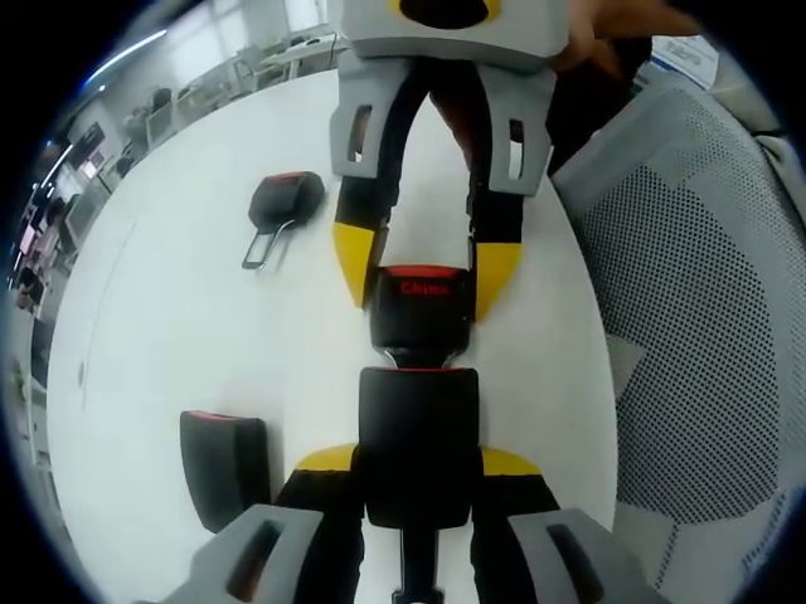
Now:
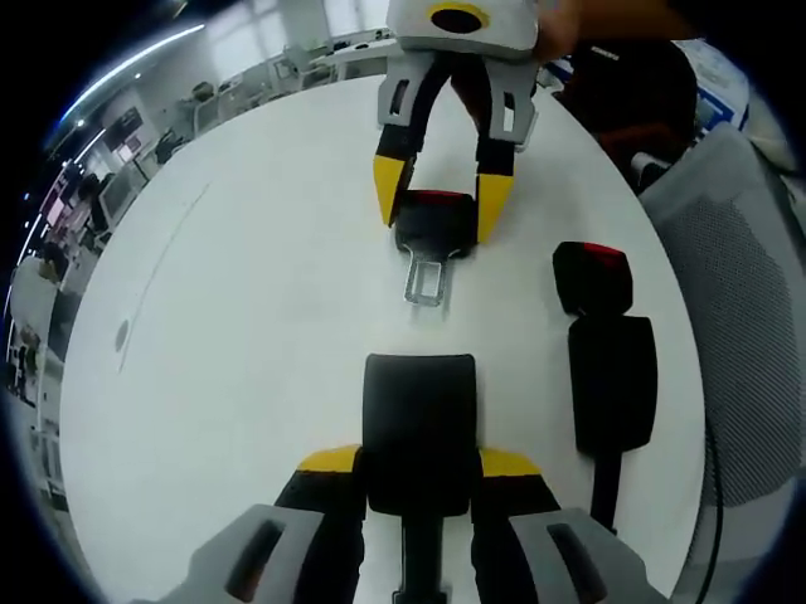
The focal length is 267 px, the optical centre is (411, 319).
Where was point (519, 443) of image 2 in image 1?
hidden
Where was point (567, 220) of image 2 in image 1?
[418, 225]
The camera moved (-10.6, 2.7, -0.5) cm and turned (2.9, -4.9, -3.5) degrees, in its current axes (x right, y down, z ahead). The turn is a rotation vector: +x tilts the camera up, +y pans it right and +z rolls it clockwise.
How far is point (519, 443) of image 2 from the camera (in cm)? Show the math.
In image 1: hidden, so can't triangulate
Depth ≈ 12.2 cm
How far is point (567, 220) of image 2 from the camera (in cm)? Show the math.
In image 1: (418, 225)
Lens distortion: too large to triangulate
Depth ≈ 18.3 cm
